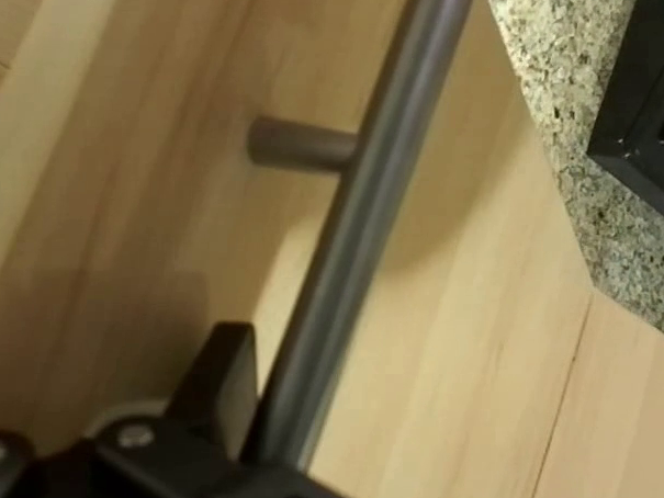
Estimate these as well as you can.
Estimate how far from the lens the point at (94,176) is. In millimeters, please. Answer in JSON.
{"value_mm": 122}
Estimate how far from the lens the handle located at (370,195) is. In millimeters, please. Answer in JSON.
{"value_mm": 136}
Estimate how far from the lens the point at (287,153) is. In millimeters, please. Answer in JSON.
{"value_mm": 154}
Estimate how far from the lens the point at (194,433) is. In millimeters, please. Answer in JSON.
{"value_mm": 114}
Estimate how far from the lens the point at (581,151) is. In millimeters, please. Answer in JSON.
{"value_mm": 923}
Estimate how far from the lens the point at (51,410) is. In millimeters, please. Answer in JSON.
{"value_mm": 125}
